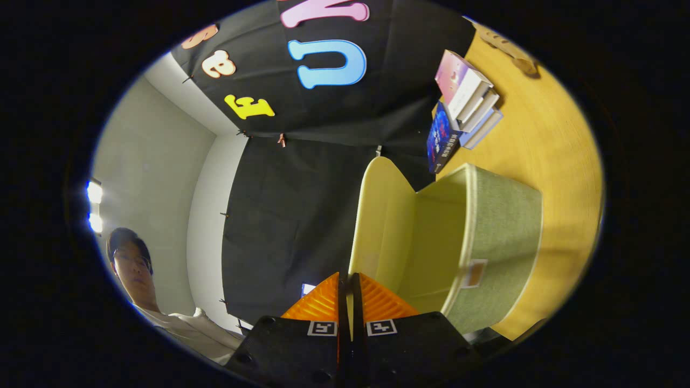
Farther one, the point at x=378, y=139 or the small label seen at x=475, y=272? -> The point at x=378, y=139.
is the point at x=326, y=100 behind the point at x=343, y=130 depth-wise
Yes or no? -> No.
How far is the point at x=435, y=157 from the small label seen at x=475, y=272? -> 498 mm.
depth of the point at x=435, y=157 -> 534 mm.
